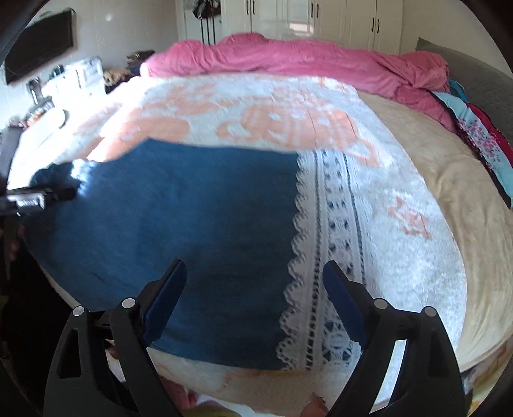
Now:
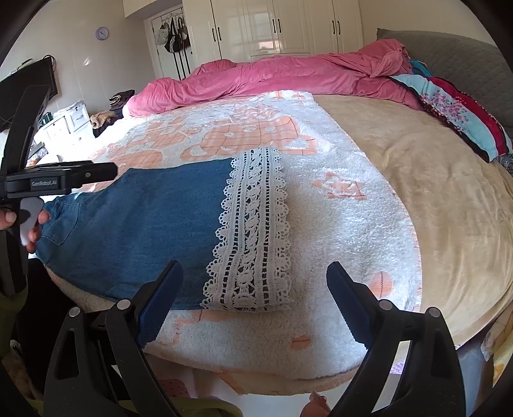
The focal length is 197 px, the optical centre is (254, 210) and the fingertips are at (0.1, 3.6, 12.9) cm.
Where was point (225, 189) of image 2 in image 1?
[297, 199]
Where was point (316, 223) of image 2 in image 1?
[398, 267]
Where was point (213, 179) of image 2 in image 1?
[272, 179]
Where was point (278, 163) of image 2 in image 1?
[357, 177]
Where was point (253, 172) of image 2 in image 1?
[330, 183]
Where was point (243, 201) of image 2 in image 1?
[326, 225]
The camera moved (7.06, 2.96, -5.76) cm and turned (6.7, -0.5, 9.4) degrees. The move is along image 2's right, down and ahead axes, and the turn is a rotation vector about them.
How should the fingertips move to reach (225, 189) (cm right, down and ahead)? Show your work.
Same point in image 1: (297, 199)
Lens distortion: small
With the camera's turn undone = (297, 199) rotated by (-6.7, 0.5, -9.4) degrees = (298, 215)
Shift in x = 298 - 225 = 73 px
Pixels from centre = 298 - 254 = 44 px
Depth = (focal length * move right - pixels from centre * move ahead) / shift = (197 * 7.06 - 44 * (-5.76)) / 73 = (1390.82 - (-253.44)) / 73 = 1644.26 / 73 = 22.5 cm
Right of the camera = (x - centre x) * depth / focal length = (225 - 254) * 22.5 / 197 = -3.3 cm
Down from the camera = (y - centre y) * depth / focal length = (189 - 210) * 22.5 / 197 = -2.4 cm
From the fingertips = (right, down, depth) - fingertips = (-3.3, -2.4, 22.5) - (0.1, 3.6, 12.9) = (-3.4, -6.0, 9.6) cm
Would the fingertips close on that exact spot? no
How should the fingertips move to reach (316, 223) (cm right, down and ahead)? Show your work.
Same point in image 1: (398, 267)
Lens distortion: too large to triangulate
Depth by eye ≈ 18.3 cm
Right of the camera ≈ 6.0 cm
Down from the camera ≈ 1.2 cm
From the fingertips = (right, down, depth) - fingertips = (6.0, 1.2, 18.3) - (0.1, 3.6, 12.9) = (5.9, -2.4, 5.4) cm
Would the fingertips close on that exact spot? no
